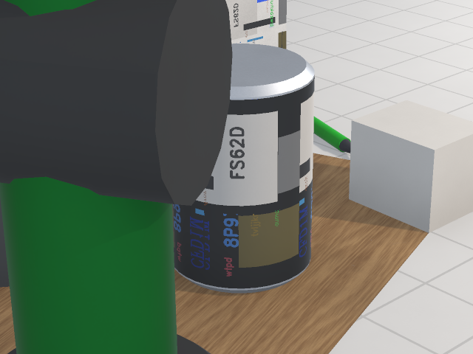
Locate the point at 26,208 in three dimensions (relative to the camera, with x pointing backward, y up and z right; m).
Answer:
(-0.377, -0.010, -0.069)

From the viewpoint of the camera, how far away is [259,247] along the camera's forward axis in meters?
0.56

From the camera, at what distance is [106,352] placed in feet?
1.29

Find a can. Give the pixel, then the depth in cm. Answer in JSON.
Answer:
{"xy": [255, 181], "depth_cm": 54.1}

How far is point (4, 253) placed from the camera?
0.57 m

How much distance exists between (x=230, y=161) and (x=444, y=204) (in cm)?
15.3

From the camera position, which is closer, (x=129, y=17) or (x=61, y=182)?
(x=129, y=17)

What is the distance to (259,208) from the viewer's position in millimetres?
548

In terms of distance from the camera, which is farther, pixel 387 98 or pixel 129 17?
pixel 387 98

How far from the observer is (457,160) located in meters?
0.63

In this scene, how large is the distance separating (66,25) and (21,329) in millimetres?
119

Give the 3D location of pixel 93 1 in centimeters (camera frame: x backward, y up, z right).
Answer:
(-34.9, 5.4, -4.4)

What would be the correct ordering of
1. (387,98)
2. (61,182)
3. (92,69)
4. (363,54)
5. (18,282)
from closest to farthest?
1. (92,69)
2. (61,182)
3. (18,282)
4. (387,98)
5. (363,54)

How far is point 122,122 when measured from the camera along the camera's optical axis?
13.41 inches

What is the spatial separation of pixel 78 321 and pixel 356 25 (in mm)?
652

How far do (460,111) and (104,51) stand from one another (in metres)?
0.50

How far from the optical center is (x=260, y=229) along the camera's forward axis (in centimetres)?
55.3

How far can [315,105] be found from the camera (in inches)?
32.10
